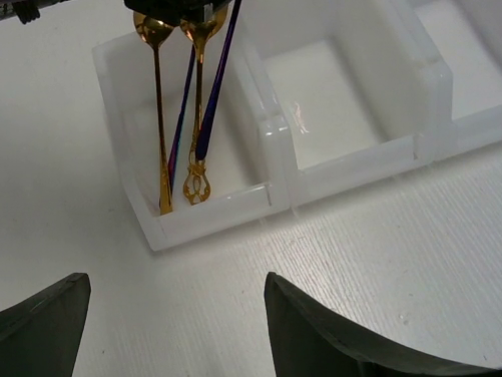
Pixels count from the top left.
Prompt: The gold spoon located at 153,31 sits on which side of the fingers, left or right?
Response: Going by the photo, left.

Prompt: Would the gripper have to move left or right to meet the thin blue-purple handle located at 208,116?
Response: My answer: right.

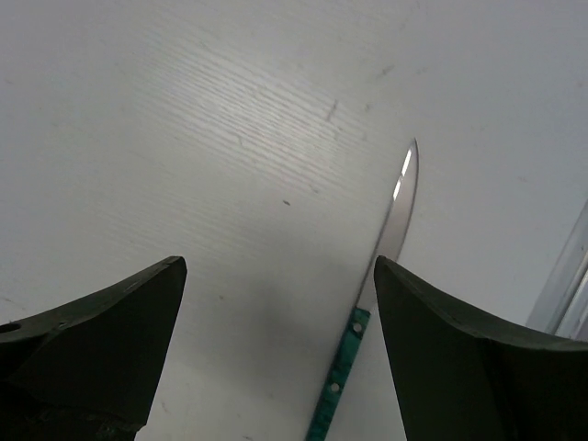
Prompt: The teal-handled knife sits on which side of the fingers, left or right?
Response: Going by the photo, right.

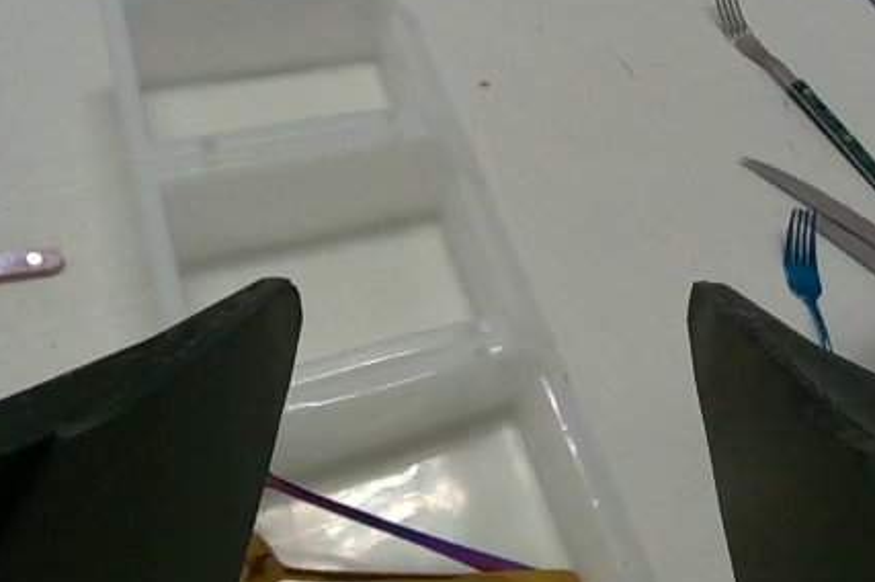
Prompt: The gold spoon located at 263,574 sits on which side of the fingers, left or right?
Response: Going by the photo, left.

